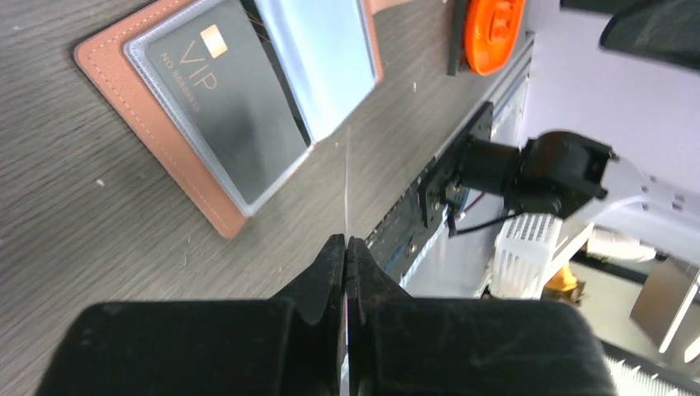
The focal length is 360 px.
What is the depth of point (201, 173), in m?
0.162
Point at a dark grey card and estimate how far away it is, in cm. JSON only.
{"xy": [210, 61], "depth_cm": 14.7}
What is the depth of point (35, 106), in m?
0.114
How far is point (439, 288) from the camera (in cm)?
56.6
